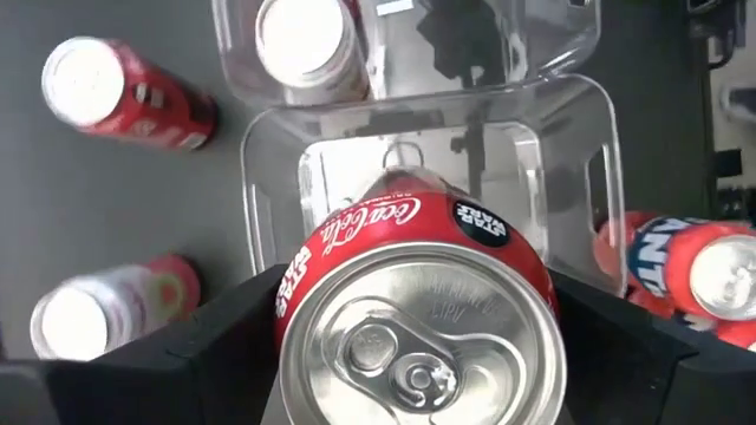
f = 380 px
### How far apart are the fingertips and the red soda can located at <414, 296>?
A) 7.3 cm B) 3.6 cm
B)

